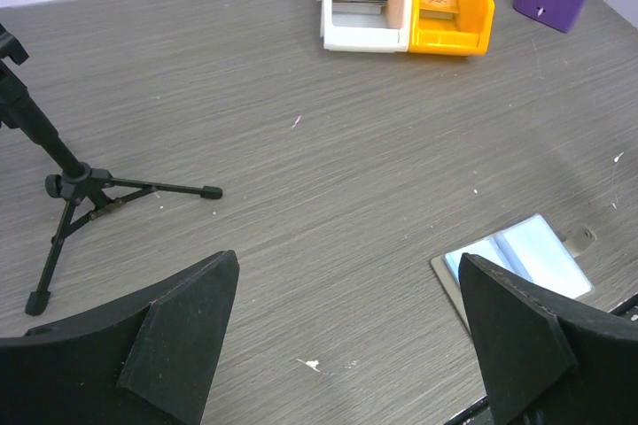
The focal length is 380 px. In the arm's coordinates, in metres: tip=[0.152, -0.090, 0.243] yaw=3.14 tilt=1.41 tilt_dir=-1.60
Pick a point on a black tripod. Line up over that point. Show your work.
Black tripod: pixel (67, 186)
Going straight down, the gripper lands at: (318, 363)
Offset right in the image ≈ -0.230 m
Offset up in the image ≈ 0.133 m
Image right, in the arm's axes = (cos(yaw), sin(yaw)) = (cos(3.14), sin(3.14)) = (-1.000, 0.002)
Image up, in the arm's axes = (-sin(yaw), cos(yaw)) = (-0.002, -1.000)
Move = offset right · image right + offset up · image up = -0.230 · (-1.000, 0.002) + 0.133 · (-0.002, -1.000) = (0.230, -0.133) m
Goal = tip + move = (0.152, -0.090) + (0.230, -0.133) = (0.382, -0.223) m
Length of the move = √(0.230² + (-0.133)²) = 0.266 m
Lined up to begin with (within 0.02 m)? 0.266 ≥ 0.02, so no
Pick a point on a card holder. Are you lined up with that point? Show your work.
Card holder: pixel (519, 261)
Going straight down, the gripper lands at: (318, 363)
Offset right in the image ≈ 0.212 m
Offset up in the image ≈ 0.104 m
Image right, in the arm's axes = (cos(yaw), sin(yaw)) = (cos(3.14), sin(3.14)) = (-1.000, 0.002)
Image up, in the arm's axes = (-sin(yaw), cos(yaw)) = (-0.002, -1.000)
Move = offset right · image right + offset up · image up = 0.212 · (-1.000, 0.002) + 0.104 · (-0.002, -1.000) = (-0.212, -0.104) m
Goal = tip + move = (0.152, -0.090) + (-0.212, -0.104) = (-0.060, -0.194) m
Length of the move = √((-0.212)² + (-0.104)²) = 0.236 m
Lined up (within 0.02 m)? 0.236 ≥ 0.02, so no
